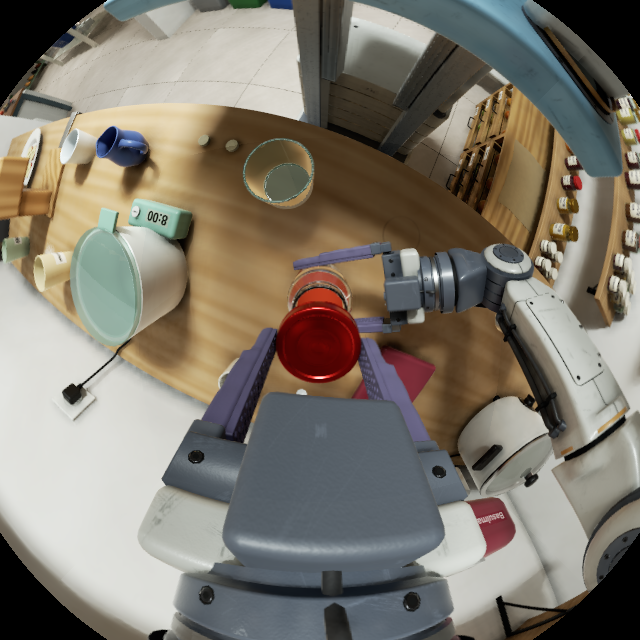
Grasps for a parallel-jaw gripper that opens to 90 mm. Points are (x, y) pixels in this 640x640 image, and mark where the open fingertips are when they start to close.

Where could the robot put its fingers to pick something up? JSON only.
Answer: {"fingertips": [[200, 151], [211, 131]]}

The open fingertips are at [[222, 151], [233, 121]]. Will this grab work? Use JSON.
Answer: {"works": false, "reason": "slips"}

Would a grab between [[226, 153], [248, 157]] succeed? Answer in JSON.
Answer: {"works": false, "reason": "slips"}

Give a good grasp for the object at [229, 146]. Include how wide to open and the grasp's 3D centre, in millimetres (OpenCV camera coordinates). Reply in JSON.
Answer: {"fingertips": [[223, 154], [242, 137]], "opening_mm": 43, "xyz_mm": [-145, -289, 290]}

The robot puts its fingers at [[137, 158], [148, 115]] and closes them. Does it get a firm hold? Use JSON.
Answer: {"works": false, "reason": "off_balance"}

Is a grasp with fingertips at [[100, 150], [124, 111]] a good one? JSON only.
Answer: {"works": false, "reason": "slips"}

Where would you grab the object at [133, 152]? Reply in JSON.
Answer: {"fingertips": [[107, 165], [130, 126]]}

